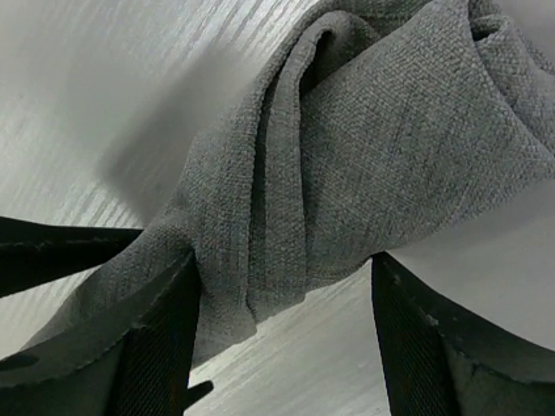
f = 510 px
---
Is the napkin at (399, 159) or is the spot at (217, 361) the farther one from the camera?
spot at (217, 361)
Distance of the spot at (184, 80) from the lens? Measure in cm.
16.4
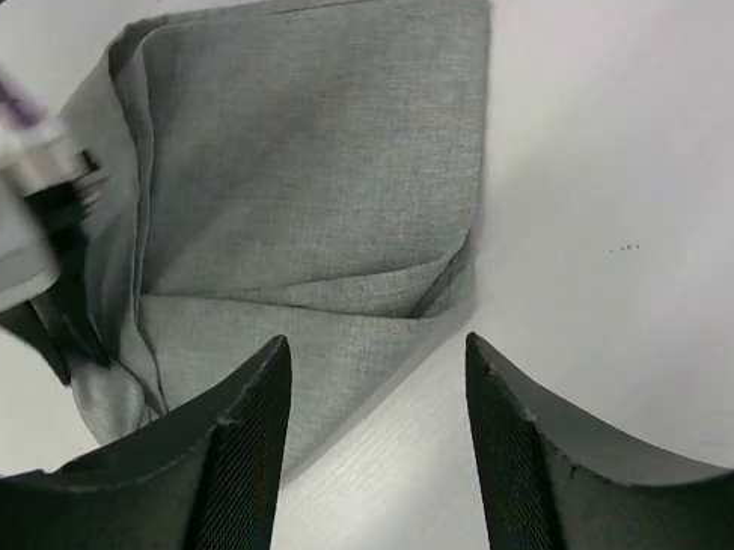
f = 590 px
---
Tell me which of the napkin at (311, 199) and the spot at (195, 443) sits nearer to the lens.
spot at (195, 443)
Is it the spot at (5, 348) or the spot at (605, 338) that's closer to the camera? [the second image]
spot at (605, 338)
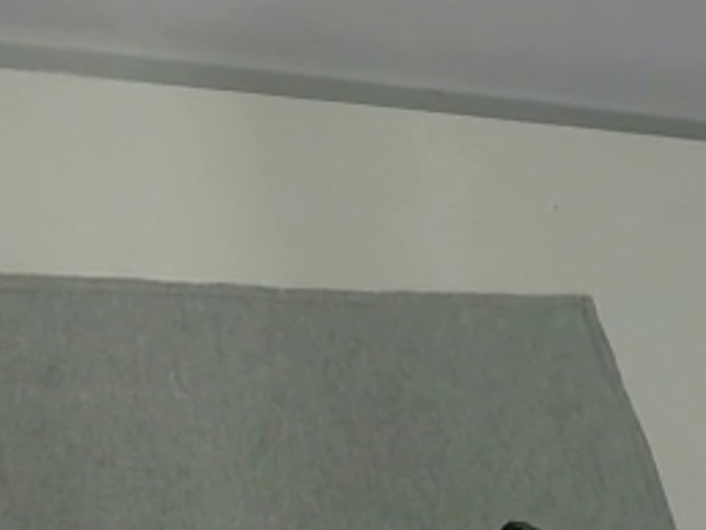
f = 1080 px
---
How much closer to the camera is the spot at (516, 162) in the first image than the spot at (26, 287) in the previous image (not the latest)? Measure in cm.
6.1
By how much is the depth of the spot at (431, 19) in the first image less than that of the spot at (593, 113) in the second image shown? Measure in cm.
17.9
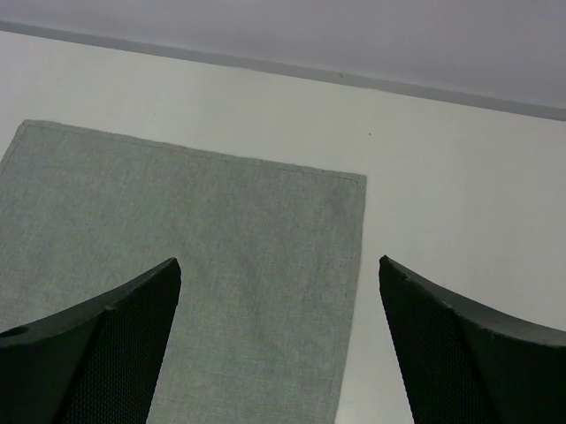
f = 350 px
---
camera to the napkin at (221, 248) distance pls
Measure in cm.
42.1
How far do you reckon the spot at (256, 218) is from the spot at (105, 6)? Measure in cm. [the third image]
16.0
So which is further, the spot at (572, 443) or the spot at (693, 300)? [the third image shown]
spot at (693, 300)
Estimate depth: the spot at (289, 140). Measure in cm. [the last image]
47.7
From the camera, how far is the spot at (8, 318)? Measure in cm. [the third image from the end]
25.9
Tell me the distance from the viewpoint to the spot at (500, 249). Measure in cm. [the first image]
14.3
